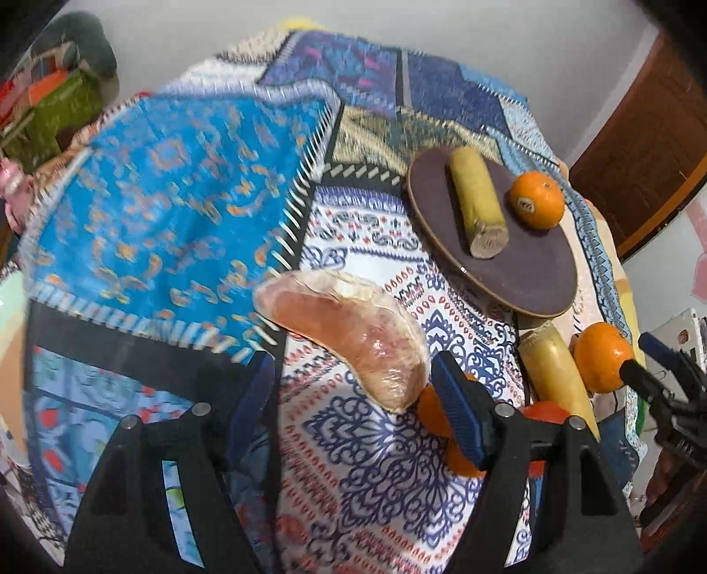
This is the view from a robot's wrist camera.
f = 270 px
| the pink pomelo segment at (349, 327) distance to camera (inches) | 5.6 |
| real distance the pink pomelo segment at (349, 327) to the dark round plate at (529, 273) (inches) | 6.8 |
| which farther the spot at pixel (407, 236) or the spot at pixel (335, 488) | spot at pixel (407, 236) |
